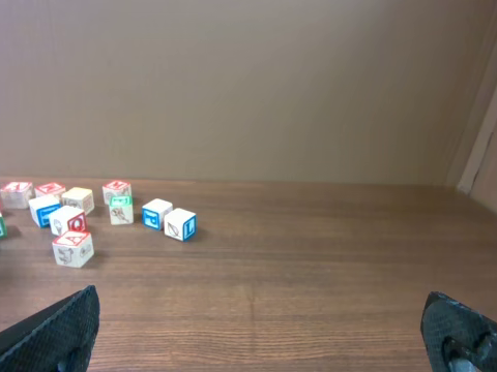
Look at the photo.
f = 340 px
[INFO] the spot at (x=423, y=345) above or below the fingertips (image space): Below
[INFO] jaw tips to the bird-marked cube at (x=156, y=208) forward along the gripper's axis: 0.340m
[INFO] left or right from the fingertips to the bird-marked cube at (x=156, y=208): Left
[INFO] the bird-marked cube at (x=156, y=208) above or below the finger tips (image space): Above
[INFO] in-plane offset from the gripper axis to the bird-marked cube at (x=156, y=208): 0.147m to the left / 0.153m down
